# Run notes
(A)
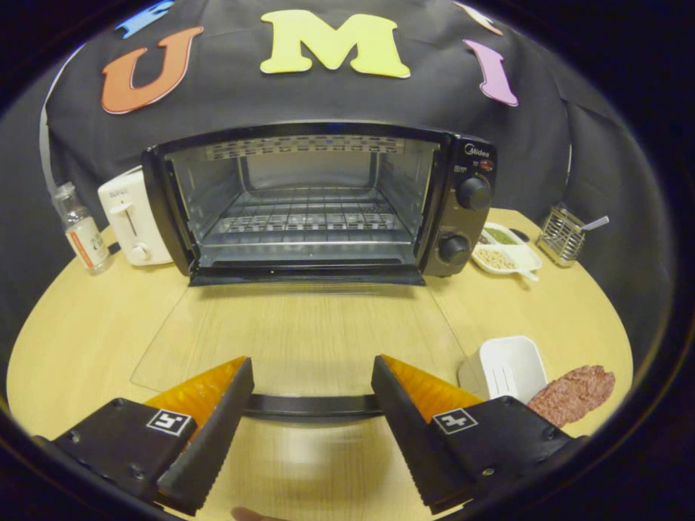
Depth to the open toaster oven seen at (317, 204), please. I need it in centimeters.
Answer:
Looks like 38cm.
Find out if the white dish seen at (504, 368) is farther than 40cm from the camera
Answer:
no
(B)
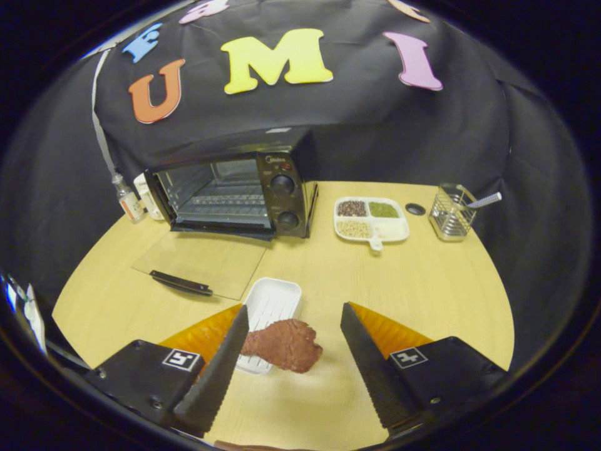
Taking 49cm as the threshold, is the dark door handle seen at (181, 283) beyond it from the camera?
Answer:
no
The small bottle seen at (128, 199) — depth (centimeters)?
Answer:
It's 47cm away.
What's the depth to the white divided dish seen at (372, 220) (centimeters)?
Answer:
Its depth is about 41cm.
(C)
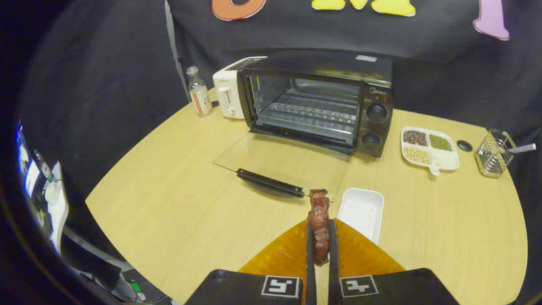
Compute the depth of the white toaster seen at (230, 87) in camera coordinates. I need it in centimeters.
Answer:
The camera is 54cm from the white toaster seen at (230, 87).
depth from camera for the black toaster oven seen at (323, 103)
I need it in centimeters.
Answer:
55cm.
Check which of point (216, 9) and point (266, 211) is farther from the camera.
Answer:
I'd go with point (216, 9).
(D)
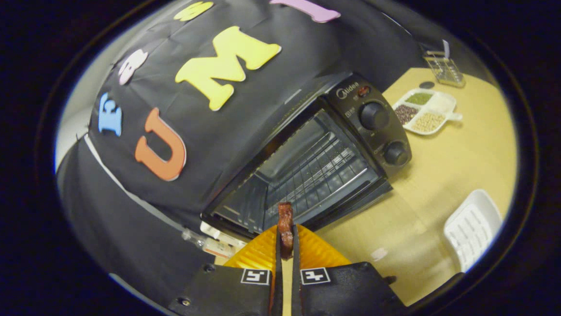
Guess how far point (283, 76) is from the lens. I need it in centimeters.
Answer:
I'd say 45cm.
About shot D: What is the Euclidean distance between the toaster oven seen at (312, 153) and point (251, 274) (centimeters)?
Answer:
They're about 36cm apart.
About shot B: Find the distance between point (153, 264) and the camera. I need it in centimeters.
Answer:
The depth is 36cm.
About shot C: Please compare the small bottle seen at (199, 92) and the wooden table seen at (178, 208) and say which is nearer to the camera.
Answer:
It's the wooden table.
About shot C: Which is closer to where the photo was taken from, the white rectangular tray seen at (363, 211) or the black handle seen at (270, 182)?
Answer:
It looks like the white rectangular tray is nearer.
